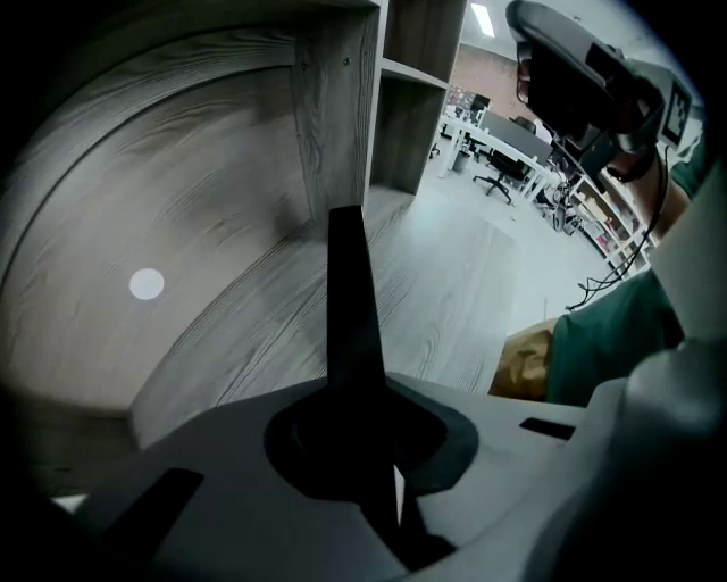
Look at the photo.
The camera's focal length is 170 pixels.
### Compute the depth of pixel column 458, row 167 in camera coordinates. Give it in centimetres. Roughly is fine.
Around 223 cm.

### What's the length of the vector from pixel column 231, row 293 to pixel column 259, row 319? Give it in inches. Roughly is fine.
Around 3 in.

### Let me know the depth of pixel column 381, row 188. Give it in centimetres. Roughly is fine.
Depth: 41 cm.

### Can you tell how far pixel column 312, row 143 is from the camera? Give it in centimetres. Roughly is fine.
Roughly 19 cm.

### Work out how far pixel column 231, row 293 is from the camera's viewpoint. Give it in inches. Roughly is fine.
Looks like 10 in.

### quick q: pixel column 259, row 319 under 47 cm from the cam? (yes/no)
yes

